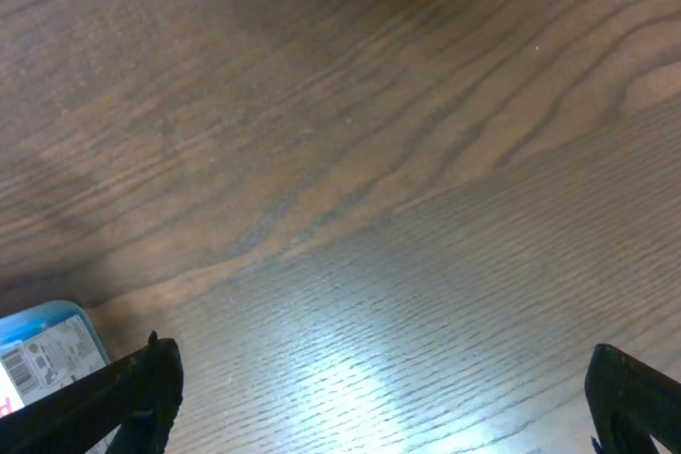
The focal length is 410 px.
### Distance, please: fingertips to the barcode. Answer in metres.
Looks like 0.222 meters.

